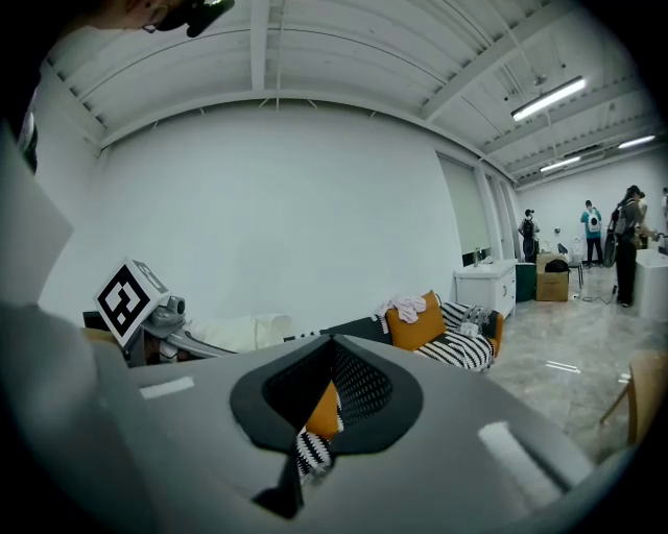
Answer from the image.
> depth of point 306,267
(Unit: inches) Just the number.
43.4
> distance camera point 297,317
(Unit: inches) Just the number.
41.9
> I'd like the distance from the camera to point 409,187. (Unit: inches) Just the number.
56.6
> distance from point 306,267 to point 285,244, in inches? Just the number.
8.6
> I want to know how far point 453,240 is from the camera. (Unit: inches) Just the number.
63.0
